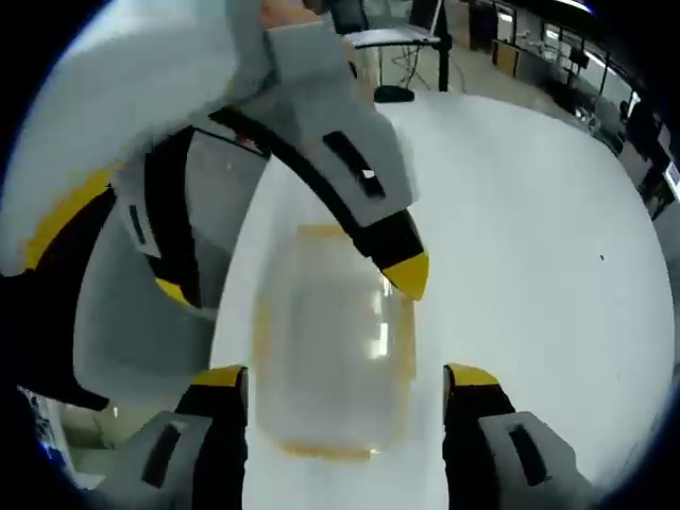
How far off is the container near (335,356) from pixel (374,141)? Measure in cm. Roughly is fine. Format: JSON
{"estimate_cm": 20}
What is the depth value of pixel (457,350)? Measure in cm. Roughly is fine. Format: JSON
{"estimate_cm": 19}
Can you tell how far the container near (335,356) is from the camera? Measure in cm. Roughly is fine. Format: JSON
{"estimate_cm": 21}
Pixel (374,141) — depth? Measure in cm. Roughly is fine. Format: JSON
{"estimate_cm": 6}
